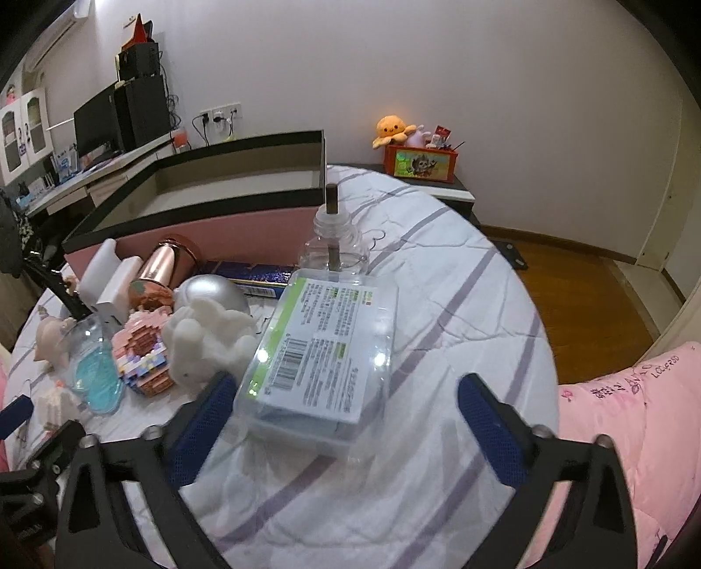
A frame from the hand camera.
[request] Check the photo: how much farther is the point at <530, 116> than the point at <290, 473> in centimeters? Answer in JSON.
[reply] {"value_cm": 86.4}
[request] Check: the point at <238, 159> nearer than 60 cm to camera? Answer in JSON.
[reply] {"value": true}
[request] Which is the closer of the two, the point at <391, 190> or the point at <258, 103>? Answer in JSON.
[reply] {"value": "point at <391, 190>"}
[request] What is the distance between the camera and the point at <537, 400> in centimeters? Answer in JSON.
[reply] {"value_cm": 11.8}
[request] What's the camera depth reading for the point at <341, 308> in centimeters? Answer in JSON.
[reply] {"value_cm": 12.7}
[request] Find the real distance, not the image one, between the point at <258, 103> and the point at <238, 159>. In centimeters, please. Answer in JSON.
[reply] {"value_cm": 109.2}
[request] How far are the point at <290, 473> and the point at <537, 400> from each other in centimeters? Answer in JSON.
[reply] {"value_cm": 13.7}
